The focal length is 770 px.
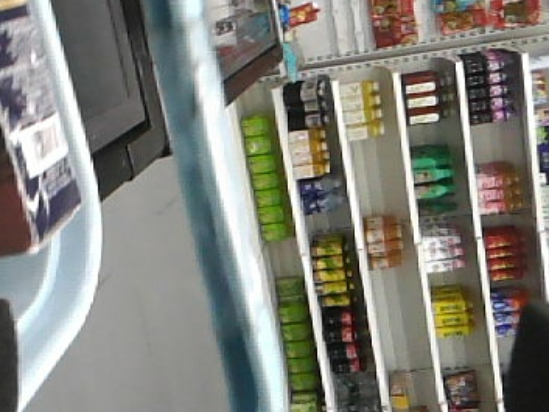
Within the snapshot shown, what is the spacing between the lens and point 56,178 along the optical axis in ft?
0.885

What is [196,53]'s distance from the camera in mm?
162

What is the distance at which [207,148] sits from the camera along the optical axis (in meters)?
0.173

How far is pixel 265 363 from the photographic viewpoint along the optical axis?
19.7cm

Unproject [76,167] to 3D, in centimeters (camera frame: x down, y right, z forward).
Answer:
(-1.5, -7.4, 28.6)

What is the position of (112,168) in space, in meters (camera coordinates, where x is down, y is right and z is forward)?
(-0.035, -0.152, 0.720)

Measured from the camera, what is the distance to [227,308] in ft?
0.612

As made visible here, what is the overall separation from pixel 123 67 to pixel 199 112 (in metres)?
0.640

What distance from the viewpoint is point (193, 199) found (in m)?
0.178

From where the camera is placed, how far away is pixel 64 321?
286mm

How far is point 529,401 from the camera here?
10.7cm

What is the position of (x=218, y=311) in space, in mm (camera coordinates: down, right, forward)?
(25, -13, 186)

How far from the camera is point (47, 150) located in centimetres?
26.6
